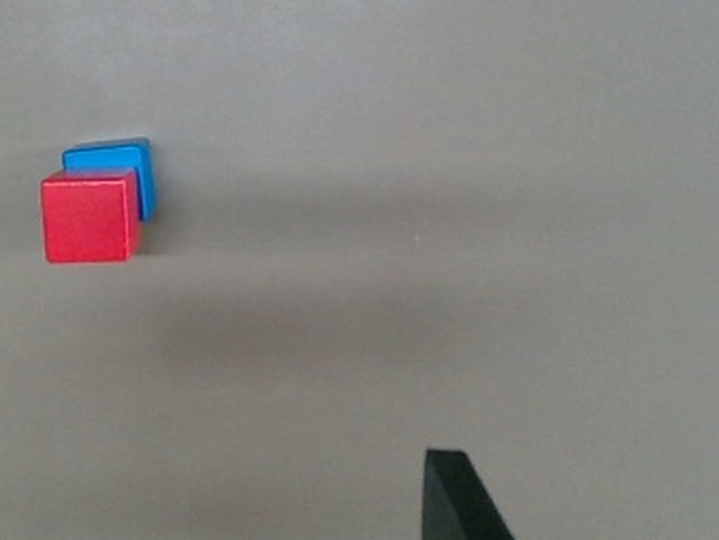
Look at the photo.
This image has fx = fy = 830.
Horizontally speaking, is the red block right of the tool tip? (Y/N) N
how far is the red block in front of gripper along the direction its pointing
No need to be exact. Use a full sentence. Along where the gripper points, the separation between its tips and the red block is 311 mm.
